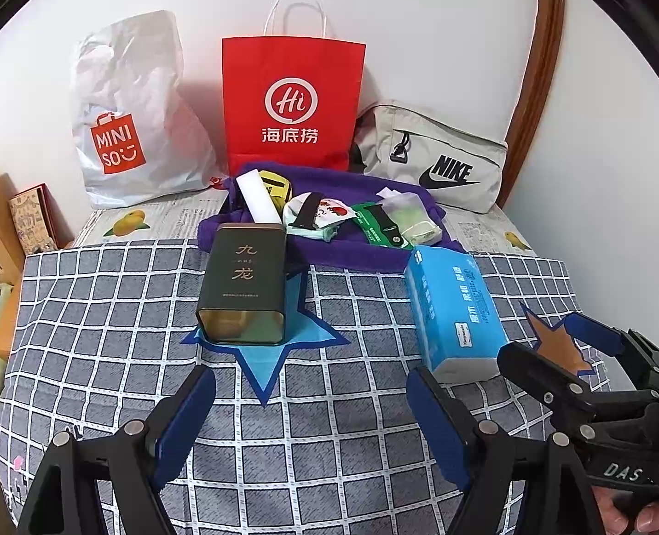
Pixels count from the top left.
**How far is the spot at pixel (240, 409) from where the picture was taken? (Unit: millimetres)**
217 mm

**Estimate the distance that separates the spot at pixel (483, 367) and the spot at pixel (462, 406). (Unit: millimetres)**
206 mm

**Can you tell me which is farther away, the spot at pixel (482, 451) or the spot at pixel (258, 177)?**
the spot at pixel (258, 177)

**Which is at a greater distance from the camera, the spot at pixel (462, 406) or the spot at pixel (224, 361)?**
the spot at pixel (224, 361)

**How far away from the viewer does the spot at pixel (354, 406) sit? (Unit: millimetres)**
236 mm

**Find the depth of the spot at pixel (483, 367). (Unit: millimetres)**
244 mm

